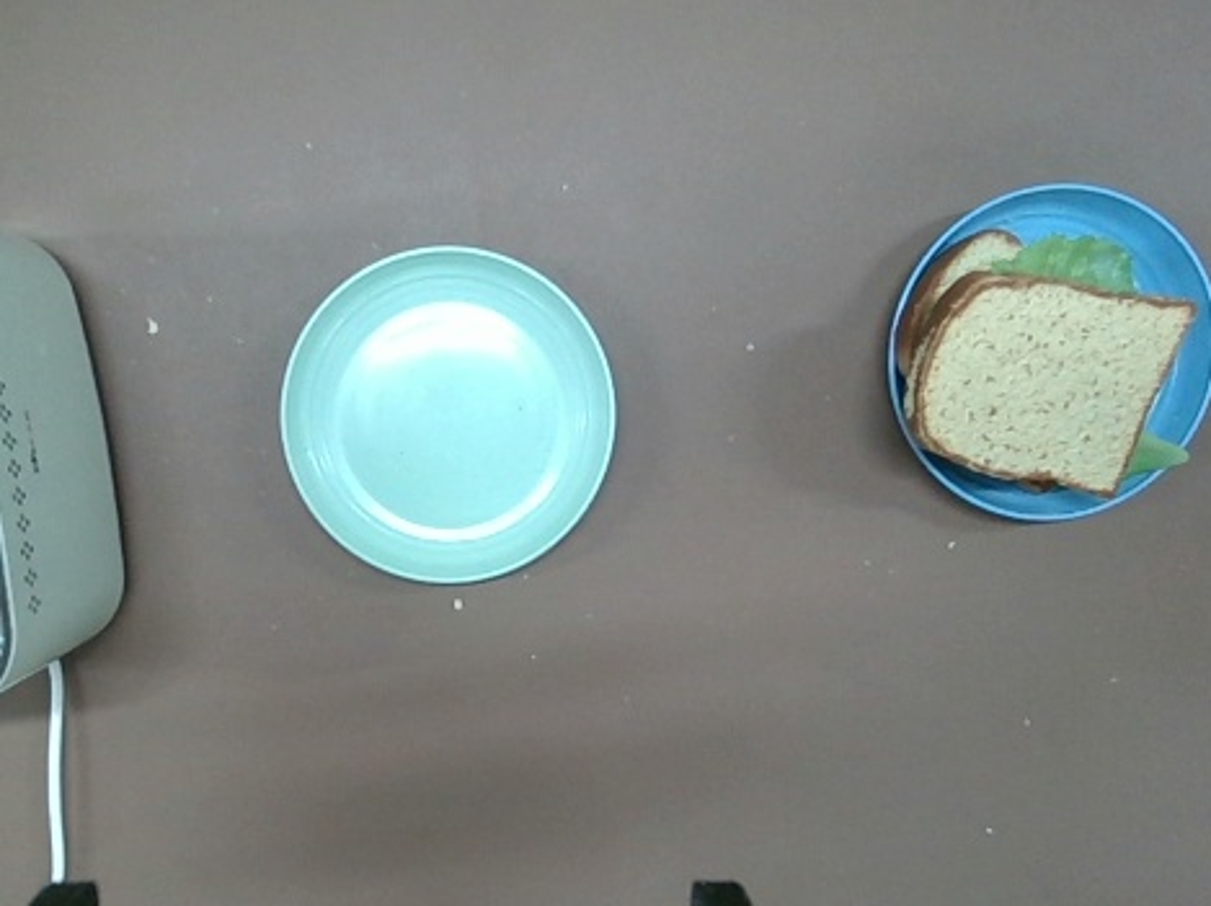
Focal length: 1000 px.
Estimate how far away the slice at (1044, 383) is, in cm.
54.7
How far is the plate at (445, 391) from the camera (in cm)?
59.8
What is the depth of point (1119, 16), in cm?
59.1
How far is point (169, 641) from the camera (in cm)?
63.4
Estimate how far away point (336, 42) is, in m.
0.592
